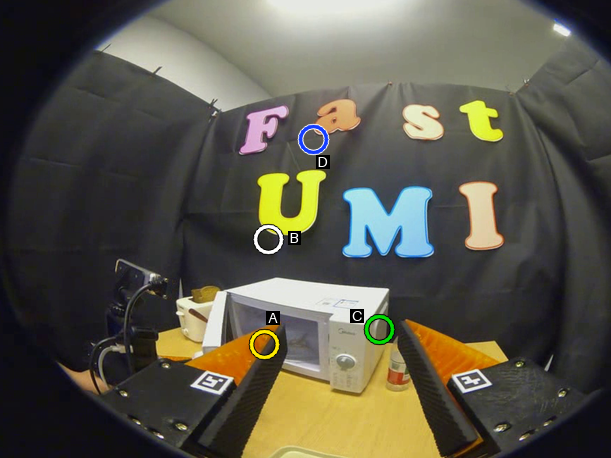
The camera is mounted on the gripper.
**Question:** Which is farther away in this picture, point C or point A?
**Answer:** Point C

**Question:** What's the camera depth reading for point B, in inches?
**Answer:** 40.7 inches

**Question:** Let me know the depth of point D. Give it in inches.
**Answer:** 39.8 inches

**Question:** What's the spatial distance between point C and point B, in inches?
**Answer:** 27.3 inches

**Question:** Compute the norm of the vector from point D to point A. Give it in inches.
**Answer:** 41.6 inches

